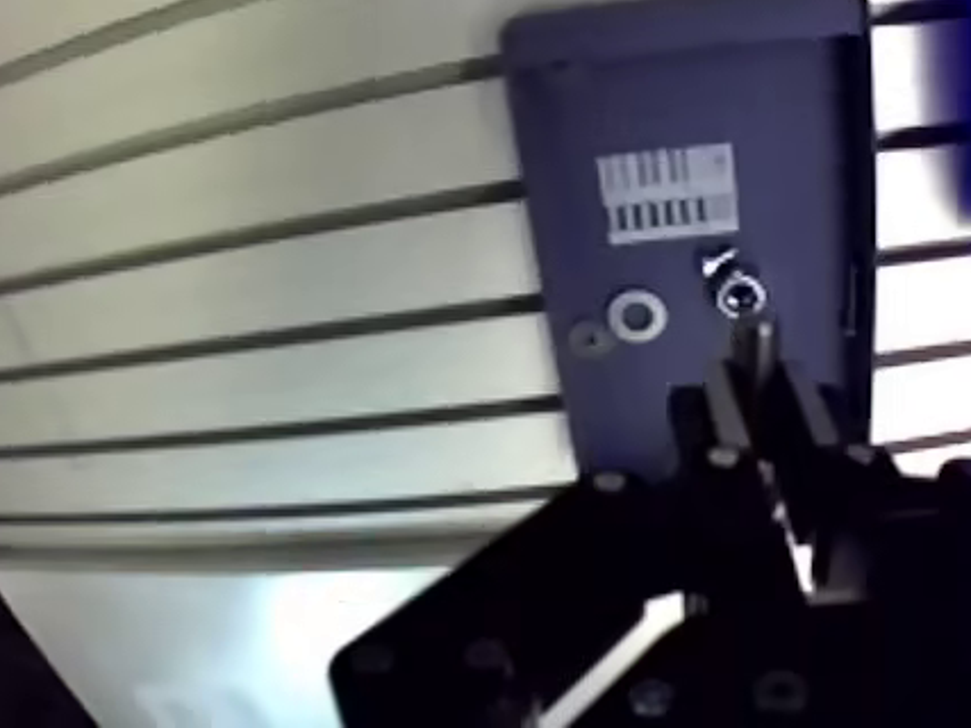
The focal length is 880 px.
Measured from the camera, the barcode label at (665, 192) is 32.9 cm away.
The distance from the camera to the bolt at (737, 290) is 34.3 cm.
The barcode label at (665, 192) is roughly 3.5 cm across.
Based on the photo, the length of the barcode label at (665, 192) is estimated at 5.1 cm.
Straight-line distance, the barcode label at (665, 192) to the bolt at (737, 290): 4.9 cm.
